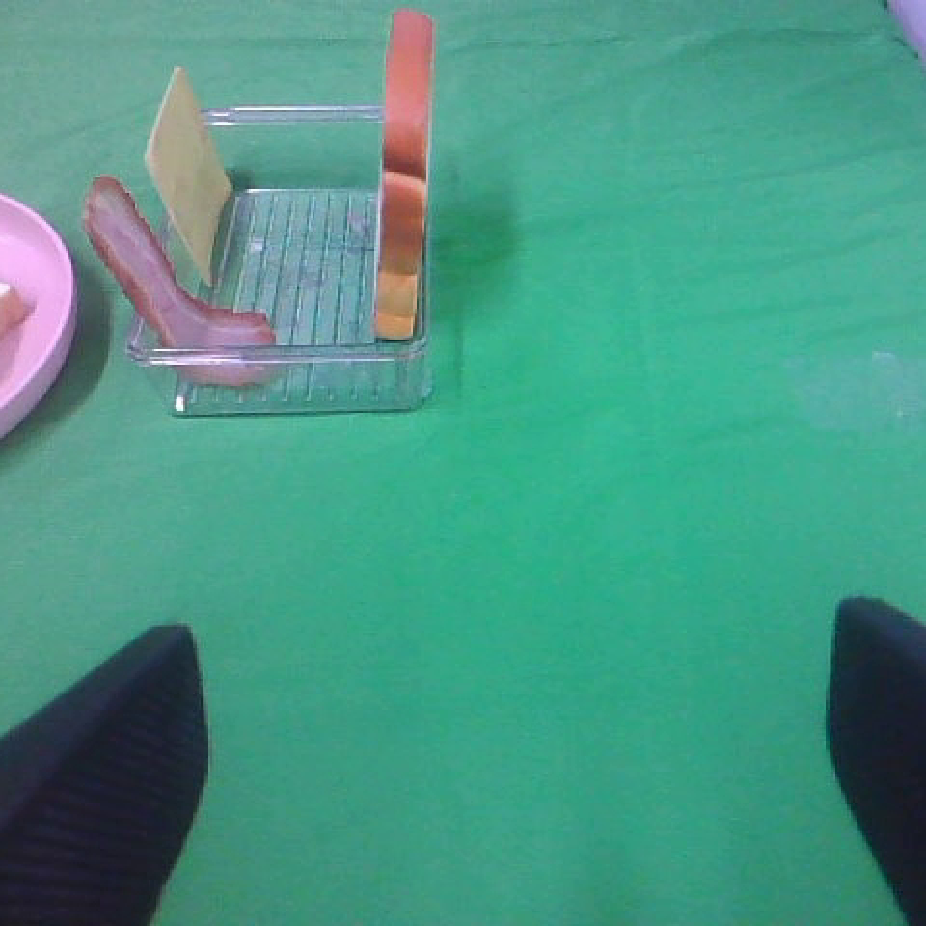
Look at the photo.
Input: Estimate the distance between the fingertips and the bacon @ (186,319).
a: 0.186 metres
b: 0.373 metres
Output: b: 0.373 metres
